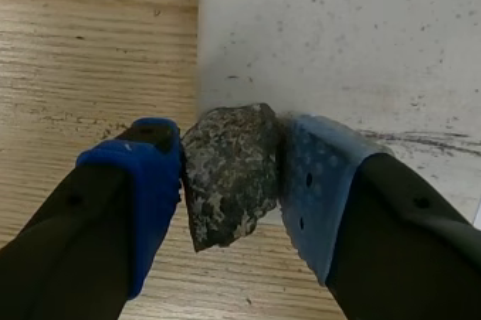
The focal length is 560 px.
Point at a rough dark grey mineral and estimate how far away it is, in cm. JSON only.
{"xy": [230, 149], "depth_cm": 12.4}
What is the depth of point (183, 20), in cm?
11.8
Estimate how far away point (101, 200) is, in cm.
10.1
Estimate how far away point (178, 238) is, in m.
0.149
